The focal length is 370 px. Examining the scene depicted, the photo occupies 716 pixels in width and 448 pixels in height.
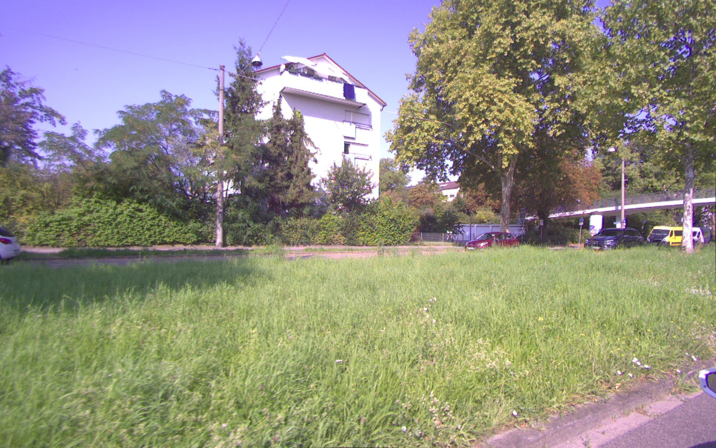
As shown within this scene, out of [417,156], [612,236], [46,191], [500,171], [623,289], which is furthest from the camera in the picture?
[417,156]

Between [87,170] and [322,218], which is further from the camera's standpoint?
[322,218]

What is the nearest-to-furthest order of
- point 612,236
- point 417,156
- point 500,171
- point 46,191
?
1. point 46,191
2. point 612,236
3. point 500,171
4. point 417,156

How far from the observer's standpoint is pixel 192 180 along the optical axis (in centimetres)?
2248

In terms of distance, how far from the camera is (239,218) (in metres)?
24.2

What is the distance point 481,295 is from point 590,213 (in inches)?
2056

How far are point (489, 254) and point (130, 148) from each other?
720 inches

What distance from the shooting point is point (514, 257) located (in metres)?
9.61

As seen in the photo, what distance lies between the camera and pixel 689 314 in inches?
193

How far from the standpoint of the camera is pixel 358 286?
249 inches

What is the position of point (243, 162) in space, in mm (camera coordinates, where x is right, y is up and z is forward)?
(-7466, 3892, 23400)

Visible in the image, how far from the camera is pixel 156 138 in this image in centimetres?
2093

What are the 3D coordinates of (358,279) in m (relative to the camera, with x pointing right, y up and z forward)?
(-0.04, -0.90, 6.51)

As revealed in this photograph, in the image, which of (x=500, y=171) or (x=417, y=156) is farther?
(x=417, y=156)

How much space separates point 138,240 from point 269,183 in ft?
27.9

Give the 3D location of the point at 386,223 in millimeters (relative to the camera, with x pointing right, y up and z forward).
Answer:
(2147, 224, 30084)

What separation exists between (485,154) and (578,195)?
44.3 ft

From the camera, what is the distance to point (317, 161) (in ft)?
107

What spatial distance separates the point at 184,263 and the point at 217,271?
93cm

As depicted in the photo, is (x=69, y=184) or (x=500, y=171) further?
(x=500, y=171)

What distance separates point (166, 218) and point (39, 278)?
17.9 meters

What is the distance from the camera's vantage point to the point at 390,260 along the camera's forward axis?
30.1 ft

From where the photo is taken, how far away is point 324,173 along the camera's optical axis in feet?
108
